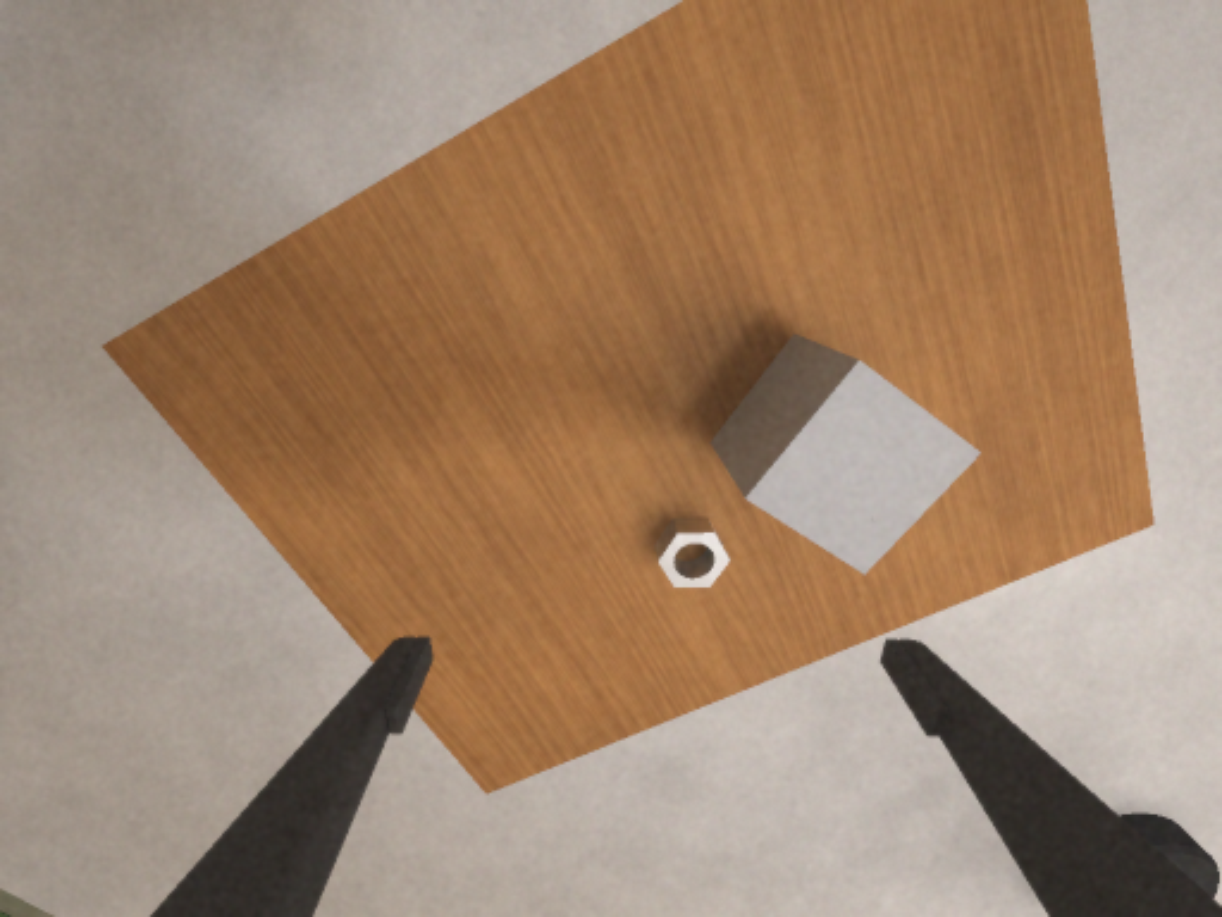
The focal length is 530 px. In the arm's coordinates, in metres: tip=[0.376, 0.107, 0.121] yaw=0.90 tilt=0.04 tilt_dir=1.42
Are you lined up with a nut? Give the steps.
Nut: pixel (695, 567)
Where the gripper would land: (623, 453)
Offset right in the image ≈ 0.032 m
Offset up in the image ≈ -0.050 m
Image right, in the arm's axes = (cos(yaw), sin(yaw)) = (cos(0.90), sin(0.90)) = (0.622, 0.783)
Image up, in the arm's axes = (-sin(yaw), cos(yaw)) = (-0.783, 0.622)
Move = offset right * image right + offset up * image up = 0.032 * (0.622, 0.783) + (-0.050) * (-0.783, 0.622) = (0.059, -0.006) m
Goal = tip + move = (0.376, 0.107) + (0.059, -0.006) = (0.435, 0.101) m
Length of the move = sqrt(0.059^2 + (-0.006)^2) = 0.059 m
Lined up (within 0.02 m)? 0.059 >= 0.02, so no
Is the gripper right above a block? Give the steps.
Block: pixel (838, 452)
Where the gripper would land: (623, 453)
Offset right in the image ≈ 0.062 m
Offset up in the image ≈ 0.020 m
Image right, in the arm's axes = (cos(yaw), sin(yaw)) = (cos(0.90), sin(0.90)) = (0.622, 0.783)
Image up, in the arm's axes = (-sin(yaw), cos(yaw)) = (-0.783, 0.622)
Move = offset right * image right + offset up * image up = 0.062 * (0.622, 0.783) + 0.020 * (-0.783, 0.622) = (0.023, 0.061) m
Goal = tip + move = (0.376, 0.107) + (0.023, 0.061) = (0.399, 0.168) m
Length of the move = sqrt(0.023^2 + 0.061^2) = 0.065 m
Lined up (within 0.02 m)? 0.065 >= 0.02, so no
